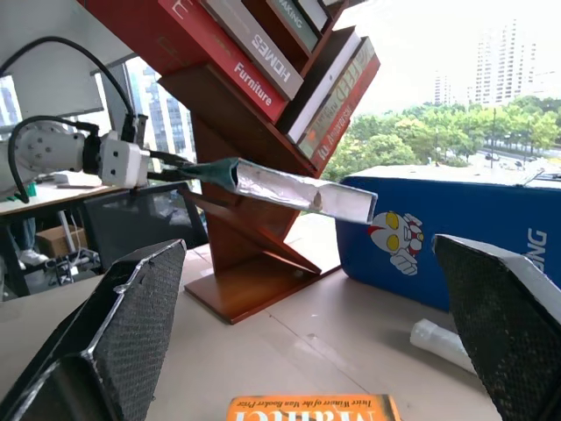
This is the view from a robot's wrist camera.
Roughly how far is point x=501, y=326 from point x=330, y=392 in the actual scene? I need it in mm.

318 millimeters

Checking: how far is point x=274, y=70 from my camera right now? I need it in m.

0.423 meters

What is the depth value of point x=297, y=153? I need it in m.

0.484 meters

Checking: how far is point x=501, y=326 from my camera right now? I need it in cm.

7.1 centimeters

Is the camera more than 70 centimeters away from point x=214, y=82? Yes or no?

No

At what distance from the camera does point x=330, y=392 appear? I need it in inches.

13.6 inches

